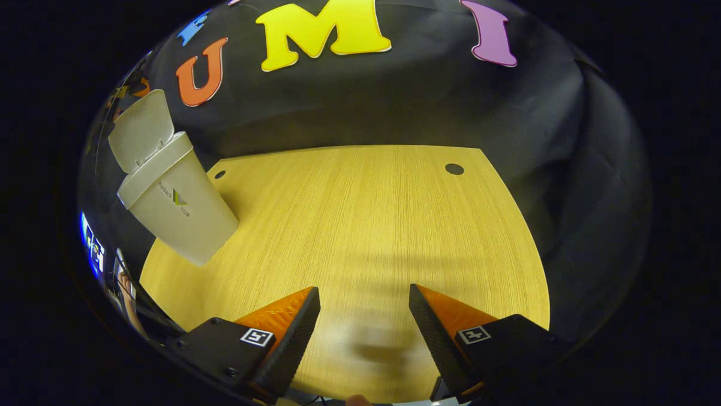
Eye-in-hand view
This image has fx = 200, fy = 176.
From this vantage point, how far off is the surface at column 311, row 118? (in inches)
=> About 20.0 inches from the camera.
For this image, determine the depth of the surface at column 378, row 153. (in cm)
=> It's 56.5 centimeters away.
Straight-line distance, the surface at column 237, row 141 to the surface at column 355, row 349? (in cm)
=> Roughly 78.5 centimeters in a straight line.
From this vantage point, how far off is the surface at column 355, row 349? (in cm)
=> The surface at column 355, row 349 sits about 20.0 centimeters away.
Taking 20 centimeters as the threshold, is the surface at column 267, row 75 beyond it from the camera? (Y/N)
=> Y
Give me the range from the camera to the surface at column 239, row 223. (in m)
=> Estimated at 0.408 meters.
